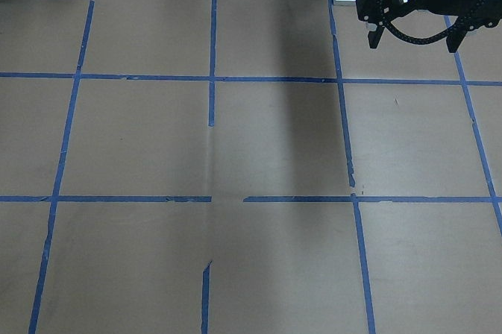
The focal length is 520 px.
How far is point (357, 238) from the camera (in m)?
0.831
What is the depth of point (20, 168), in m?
0.863
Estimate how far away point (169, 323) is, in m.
0.750
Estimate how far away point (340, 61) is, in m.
1.001
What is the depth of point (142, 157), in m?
0.885
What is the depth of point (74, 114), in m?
0.919
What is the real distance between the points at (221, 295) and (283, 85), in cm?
39.5
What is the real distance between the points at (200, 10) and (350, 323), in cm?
64.0
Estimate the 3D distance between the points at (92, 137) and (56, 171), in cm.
8.3
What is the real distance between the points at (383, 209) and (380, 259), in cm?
8.5
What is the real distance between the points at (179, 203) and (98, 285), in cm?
17.3
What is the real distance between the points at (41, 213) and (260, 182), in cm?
35.5
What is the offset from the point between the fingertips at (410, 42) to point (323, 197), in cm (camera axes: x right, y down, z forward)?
-6.5, 21.6, 26.0
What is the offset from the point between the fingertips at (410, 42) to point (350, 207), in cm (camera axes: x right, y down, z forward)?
-2.0, 23.3, 25.8
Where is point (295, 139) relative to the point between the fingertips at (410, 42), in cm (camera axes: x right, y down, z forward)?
-10.7, 12.3, 30.9
